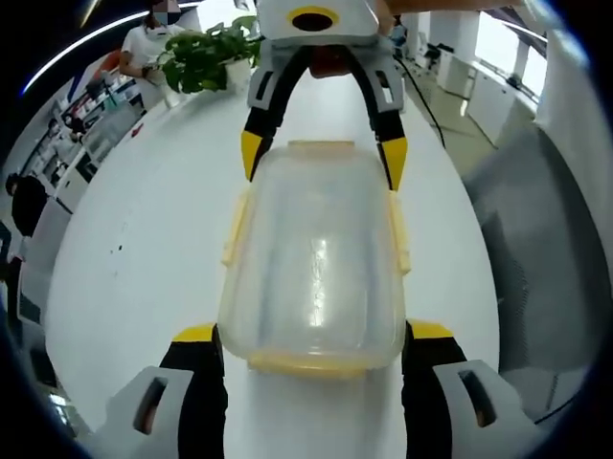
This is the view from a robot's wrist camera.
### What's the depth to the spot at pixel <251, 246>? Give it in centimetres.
The camera is 12.3 centimetres from the spot at pixel <251, 246>.

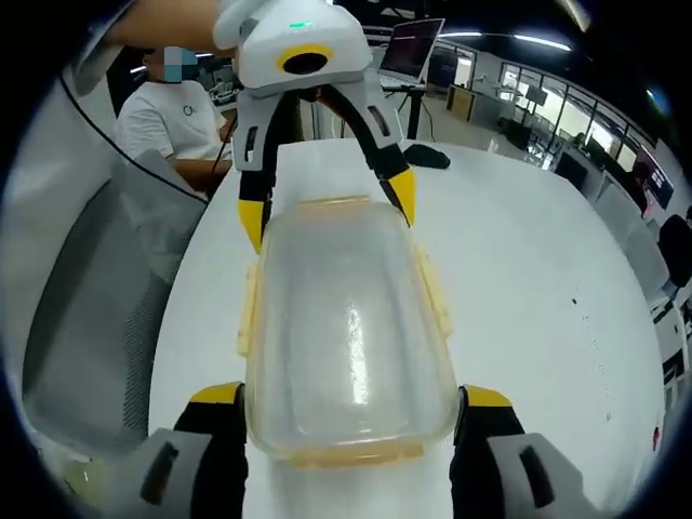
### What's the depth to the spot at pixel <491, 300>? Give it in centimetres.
The camera is 23.1 centimetres from the spot at pixel <491, 300>.

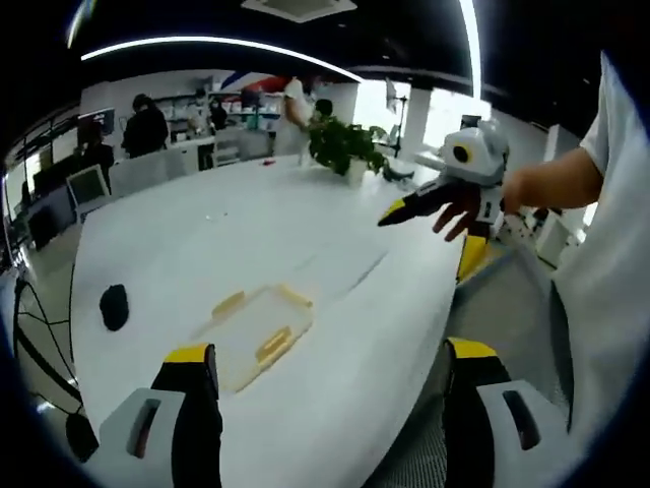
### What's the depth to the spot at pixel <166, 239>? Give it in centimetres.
The camera is 42.8 centimetres from the spot at pixel <166, 239>.

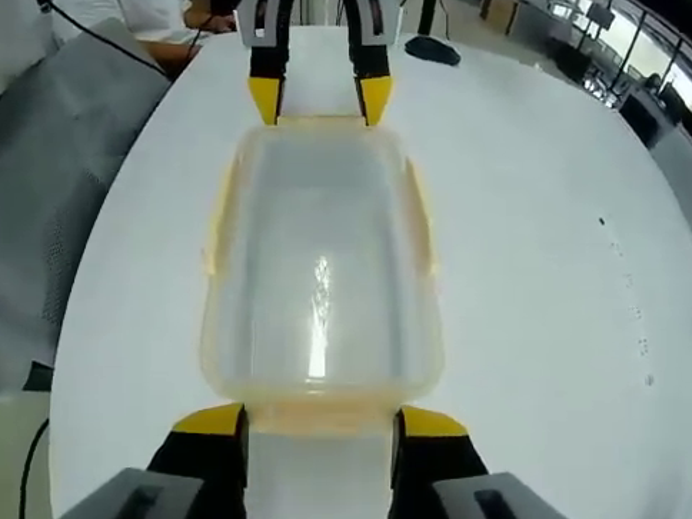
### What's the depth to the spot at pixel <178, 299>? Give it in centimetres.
The camera is 19.7 centimetres from the spot at pixel <178, 299>.

